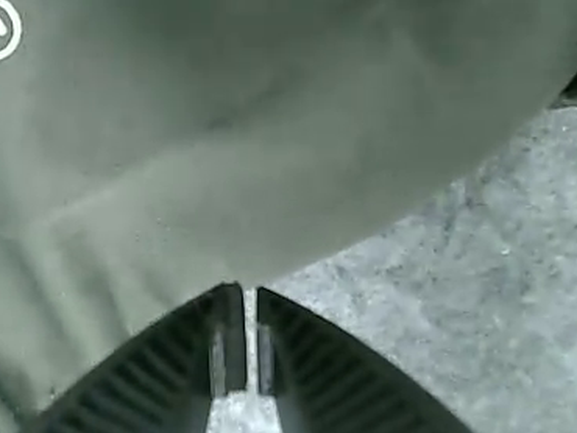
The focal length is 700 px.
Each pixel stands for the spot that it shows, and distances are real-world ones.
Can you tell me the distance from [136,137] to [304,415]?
0.288 ft

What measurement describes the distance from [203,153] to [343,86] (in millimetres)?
37

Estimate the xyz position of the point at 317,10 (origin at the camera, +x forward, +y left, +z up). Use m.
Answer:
(0.151, -0.006, 0.045)

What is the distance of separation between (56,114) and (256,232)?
0.055 m

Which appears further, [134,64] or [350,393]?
[134,64]

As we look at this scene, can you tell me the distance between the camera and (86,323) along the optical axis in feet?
0.628

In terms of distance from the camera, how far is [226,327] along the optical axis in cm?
12.1

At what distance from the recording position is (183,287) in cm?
18.6

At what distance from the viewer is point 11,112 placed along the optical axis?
0.523 ft

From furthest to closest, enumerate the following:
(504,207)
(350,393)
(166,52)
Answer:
(504,207) > (166,52) > (350,393)

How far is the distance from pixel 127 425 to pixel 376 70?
0.096 metres

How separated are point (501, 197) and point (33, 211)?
117 millimetres

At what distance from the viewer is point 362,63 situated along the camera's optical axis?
6.16 inches

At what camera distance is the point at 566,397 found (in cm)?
21.7

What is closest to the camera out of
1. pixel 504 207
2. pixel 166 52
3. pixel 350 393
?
pixel 350 393

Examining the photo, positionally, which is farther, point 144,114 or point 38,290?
point 38,290

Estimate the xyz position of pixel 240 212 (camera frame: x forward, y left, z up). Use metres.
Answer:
(0.174, 0.012, 0.001)

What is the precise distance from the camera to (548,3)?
0.150 m

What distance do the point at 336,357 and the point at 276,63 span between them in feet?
0.241

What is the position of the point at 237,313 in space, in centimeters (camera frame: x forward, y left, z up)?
(12.5, 0.9, -1.7)

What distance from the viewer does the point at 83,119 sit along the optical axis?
0.529 feet

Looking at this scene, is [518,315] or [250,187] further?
[518,315]

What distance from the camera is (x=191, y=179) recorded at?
0.557ft
